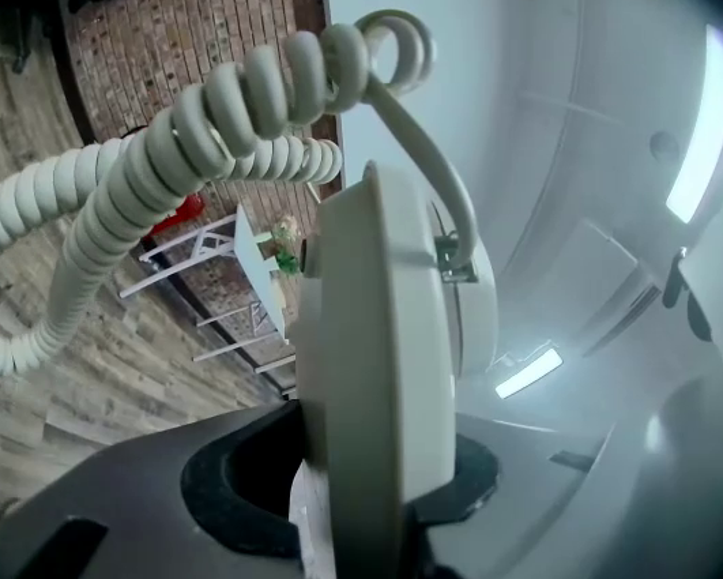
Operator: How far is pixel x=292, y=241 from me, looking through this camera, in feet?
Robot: 5.0ft.
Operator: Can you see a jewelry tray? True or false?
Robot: False.
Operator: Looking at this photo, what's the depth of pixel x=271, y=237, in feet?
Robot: 4.7ft.
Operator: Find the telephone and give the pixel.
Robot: x=380, y=361
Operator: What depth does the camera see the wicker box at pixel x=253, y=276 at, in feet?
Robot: No wicker box visible.
